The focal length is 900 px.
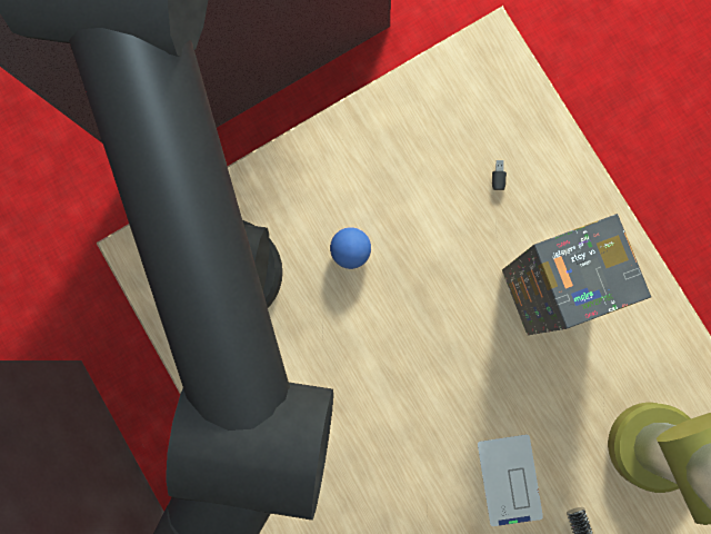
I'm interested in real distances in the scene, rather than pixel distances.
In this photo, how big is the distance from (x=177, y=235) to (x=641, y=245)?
1.948ft

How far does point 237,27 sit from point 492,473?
0.734 m

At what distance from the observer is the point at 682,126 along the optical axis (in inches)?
62.79

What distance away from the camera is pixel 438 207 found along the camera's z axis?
3.108ft

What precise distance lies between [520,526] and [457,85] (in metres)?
0.464

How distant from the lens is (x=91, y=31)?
1.508 ft

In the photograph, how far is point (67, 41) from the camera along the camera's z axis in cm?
48.2

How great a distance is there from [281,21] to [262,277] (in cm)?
61.4

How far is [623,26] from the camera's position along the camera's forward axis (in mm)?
1617

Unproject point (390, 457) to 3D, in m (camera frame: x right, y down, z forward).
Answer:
(0.036, 0.196, 0.923)

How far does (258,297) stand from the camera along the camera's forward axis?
0.530 meters

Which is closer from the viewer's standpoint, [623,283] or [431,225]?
[623,283]

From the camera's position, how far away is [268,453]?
0.530 meters

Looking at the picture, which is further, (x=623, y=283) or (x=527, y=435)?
(x=527, y=435)

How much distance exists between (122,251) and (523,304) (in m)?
0.423

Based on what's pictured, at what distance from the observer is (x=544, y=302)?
2.526 feet

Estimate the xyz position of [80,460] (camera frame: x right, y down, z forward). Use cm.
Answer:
(-40.9, 28.7, 133.6)

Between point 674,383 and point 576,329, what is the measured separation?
11.4cm

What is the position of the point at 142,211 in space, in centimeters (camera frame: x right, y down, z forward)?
(-11.7, -3.0, 49.2)

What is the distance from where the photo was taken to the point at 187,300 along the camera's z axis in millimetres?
506
